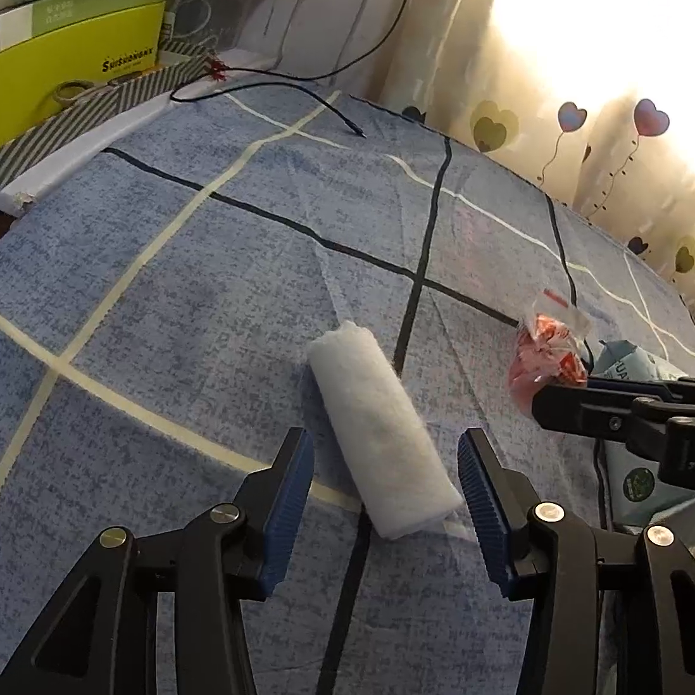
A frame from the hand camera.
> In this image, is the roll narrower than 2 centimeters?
no
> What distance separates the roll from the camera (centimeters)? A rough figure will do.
about 16 centimeters
